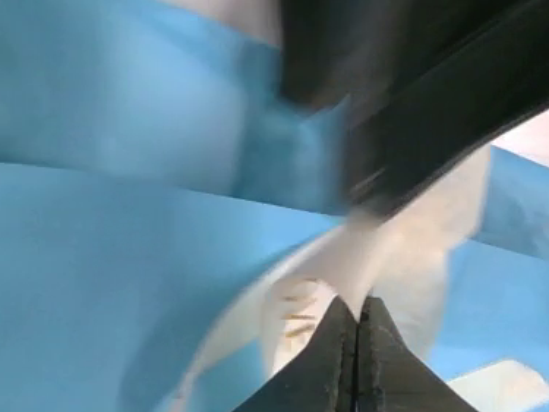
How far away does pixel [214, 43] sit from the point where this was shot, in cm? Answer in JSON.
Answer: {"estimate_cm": 26.3}
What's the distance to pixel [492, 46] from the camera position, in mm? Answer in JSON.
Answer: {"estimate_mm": 107}
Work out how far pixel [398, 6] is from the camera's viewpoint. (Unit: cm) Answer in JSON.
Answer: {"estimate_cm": 9.8}
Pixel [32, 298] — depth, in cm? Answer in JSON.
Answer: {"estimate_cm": 21.1}
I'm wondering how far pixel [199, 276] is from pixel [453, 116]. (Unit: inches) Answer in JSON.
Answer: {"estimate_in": 5.0}
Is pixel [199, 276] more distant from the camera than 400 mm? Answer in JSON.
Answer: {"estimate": false}
